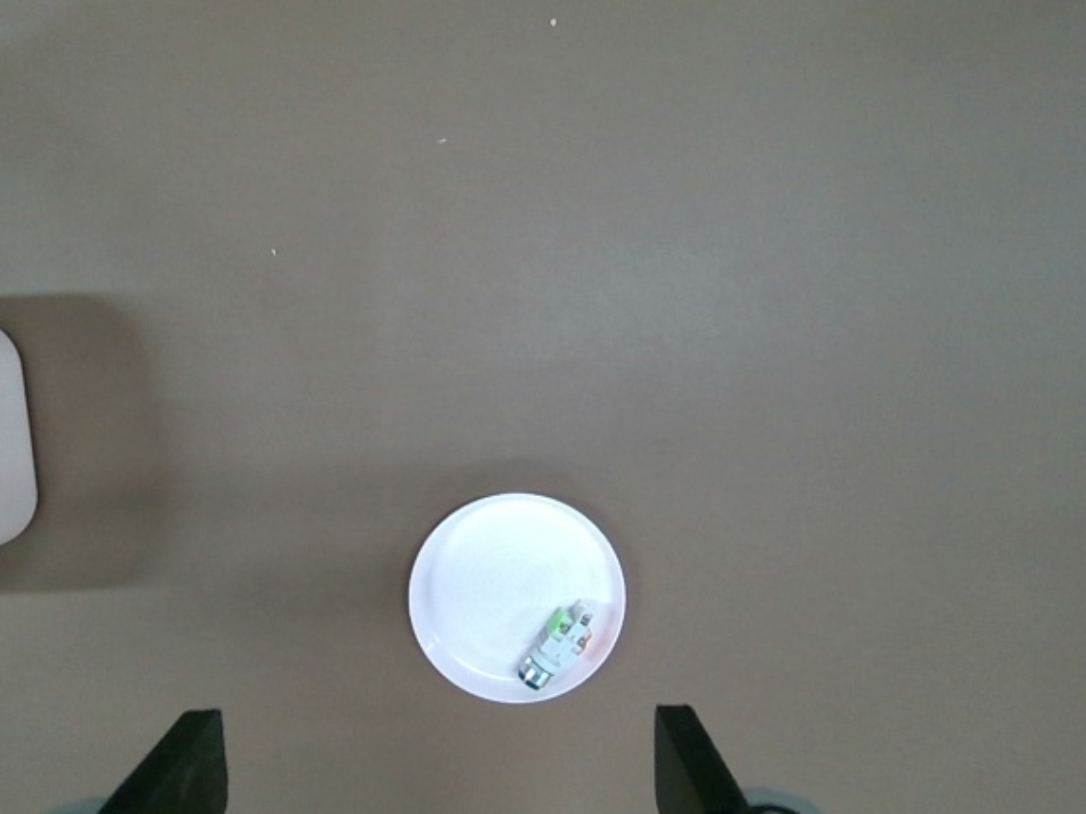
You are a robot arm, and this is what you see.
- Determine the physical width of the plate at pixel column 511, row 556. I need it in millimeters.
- Roughly 183 mm.
